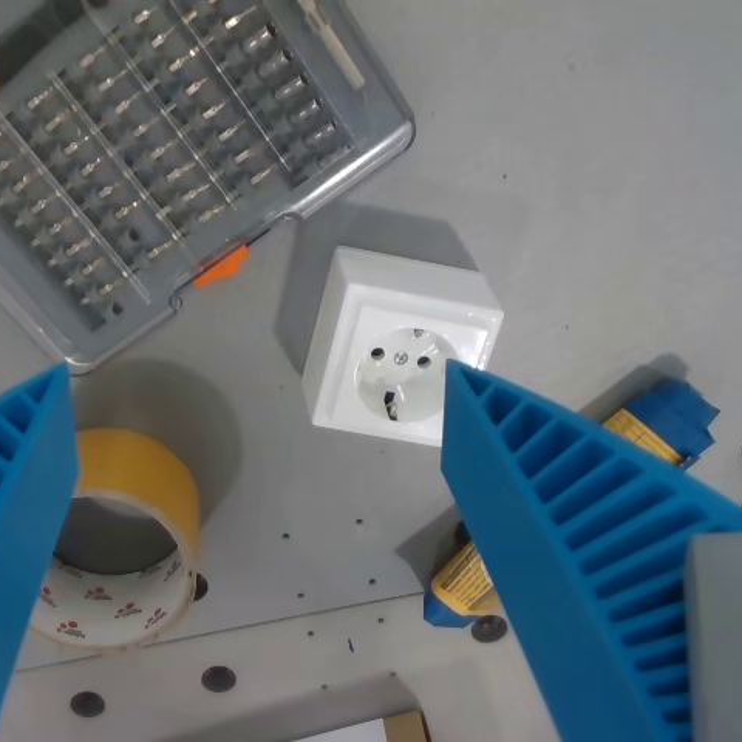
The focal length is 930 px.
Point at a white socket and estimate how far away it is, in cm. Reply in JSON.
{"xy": [396, 316], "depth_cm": 34.9}
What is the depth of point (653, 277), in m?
0.395
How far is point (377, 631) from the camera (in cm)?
47.6
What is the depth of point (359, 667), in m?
0.486
